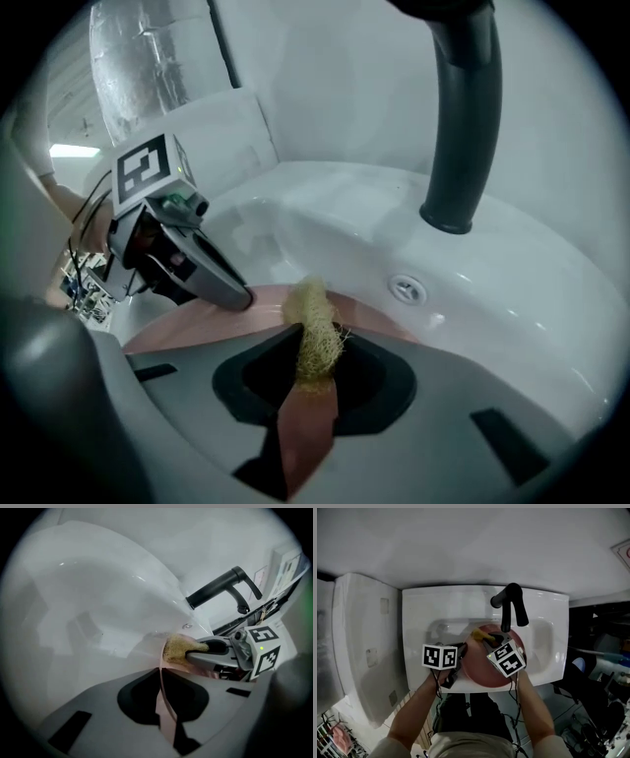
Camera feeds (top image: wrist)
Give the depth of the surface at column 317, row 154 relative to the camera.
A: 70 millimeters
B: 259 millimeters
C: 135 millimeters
B: 259 millimeters
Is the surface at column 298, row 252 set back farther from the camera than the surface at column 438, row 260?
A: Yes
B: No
A: Yes
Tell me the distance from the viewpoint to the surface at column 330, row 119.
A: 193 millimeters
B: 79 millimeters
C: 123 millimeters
A: 193 millimeters
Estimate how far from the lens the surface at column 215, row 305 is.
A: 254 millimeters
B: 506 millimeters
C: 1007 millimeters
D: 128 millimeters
D: 128 millimeters
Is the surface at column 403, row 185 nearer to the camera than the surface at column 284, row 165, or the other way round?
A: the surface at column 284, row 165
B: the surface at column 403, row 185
B: the surface at column 403, row 185
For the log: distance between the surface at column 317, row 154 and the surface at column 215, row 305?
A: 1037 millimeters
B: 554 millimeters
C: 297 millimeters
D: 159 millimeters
C: 297 millimeters
